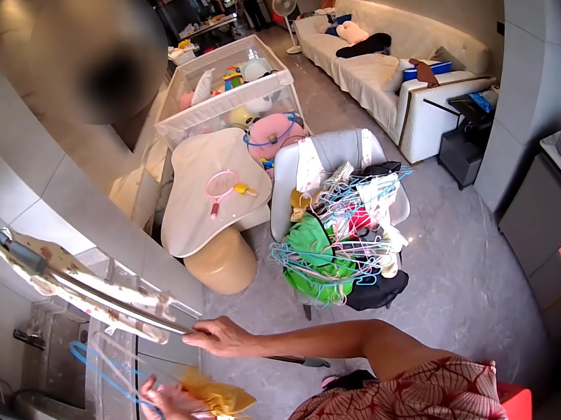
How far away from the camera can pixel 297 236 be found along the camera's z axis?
93.2 centimetres

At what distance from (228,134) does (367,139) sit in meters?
1.20

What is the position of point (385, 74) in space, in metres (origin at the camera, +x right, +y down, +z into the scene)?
(0.873, -1.072, 1.751)

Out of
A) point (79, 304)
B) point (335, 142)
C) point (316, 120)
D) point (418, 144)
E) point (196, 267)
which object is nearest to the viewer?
point (79, 304)

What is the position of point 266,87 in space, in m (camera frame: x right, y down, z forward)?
(-0.088, -0.972, 1.894)

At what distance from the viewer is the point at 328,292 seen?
89.6 centimetres

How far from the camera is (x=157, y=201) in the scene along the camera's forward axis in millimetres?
1690

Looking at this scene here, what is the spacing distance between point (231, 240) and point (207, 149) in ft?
2.73

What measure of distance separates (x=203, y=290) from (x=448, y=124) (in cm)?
202.1

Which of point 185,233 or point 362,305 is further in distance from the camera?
point 185,233

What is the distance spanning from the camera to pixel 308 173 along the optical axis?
107.2 cm

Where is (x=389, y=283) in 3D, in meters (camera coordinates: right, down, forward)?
(0.422, 0.277, 0.900)

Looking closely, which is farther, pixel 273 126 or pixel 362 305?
pixel 273 126

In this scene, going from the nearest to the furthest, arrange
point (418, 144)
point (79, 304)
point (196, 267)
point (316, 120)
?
1. point (79, 304)
2. point (196, 267)
3. point (418, 144)
4. point (316, 120)

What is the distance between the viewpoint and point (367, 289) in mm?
911

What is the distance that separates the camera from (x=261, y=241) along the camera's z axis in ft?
5.58

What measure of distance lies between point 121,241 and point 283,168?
0.83m

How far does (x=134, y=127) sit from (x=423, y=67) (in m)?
2.20

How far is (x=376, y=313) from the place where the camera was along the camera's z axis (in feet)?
4.06

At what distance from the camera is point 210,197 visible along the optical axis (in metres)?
1.52

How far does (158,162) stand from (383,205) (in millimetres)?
1837

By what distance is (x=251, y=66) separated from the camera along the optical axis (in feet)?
7.37

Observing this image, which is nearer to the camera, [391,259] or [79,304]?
[79,304]
